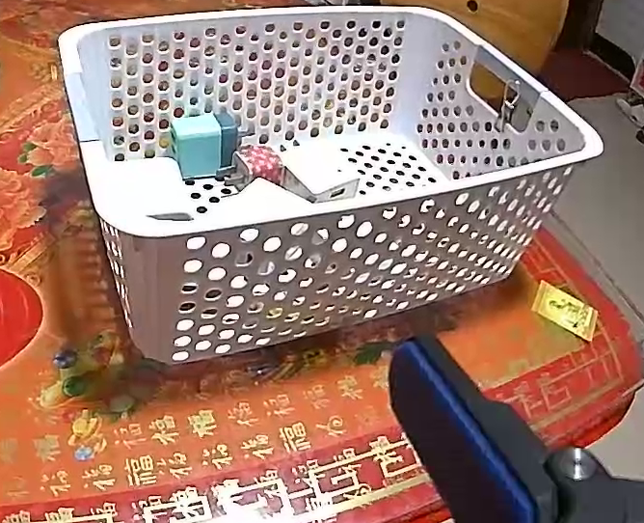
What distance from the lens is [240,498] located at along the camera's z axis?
287mm

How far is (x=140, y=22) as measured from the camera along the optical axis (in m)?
0.365

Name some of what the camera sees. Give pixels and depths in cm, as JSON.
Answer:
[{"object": "white basket", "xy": [303, 251], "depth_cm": 27.3}, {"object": "white box", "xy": [317, 169], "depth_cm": 43.1}, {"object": "teal box", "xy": [203, 147], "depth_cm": 41.6}, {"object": "red dotted cube", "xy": [259, 161], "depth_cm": 41.8}, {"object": "small yellow card", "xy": [565, 311], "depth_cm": 42.4}]

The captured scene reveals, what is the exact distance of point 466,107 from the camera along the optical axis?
1.493 ft

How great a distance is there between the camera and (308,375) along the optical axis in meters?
0.348

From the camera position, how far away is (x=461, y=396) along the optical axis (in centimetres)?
10.1

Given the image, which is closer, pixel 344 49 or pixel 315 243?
pixel 315 243

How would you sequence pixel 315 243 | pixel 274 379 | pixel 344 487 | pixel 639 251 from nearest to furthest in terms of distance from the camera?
pixel 315 243 → pixel 344 487 → pixel 274 379 → pixel 639 251

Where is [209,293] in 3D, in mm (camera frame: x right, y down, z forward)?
(-52, 15, 278)

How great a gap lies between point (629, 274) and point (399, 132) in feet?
5.245

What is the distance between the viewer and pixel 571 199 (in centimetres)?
200.5

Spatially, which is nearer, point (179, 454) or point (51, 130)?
point (179, 454)

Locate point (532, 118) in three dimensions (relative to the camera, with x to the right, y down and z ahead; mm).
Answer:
(153, -92, 394)

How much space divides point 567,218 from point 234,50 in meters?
1.767

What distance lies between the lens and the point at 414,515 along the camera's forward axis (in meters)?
0.303

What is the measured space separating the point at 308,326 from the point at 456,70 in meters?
0.247

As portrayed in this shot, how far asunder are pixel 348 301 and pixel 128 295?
0.398 ft

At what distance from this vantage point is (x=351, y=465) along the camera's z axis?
31.3cm
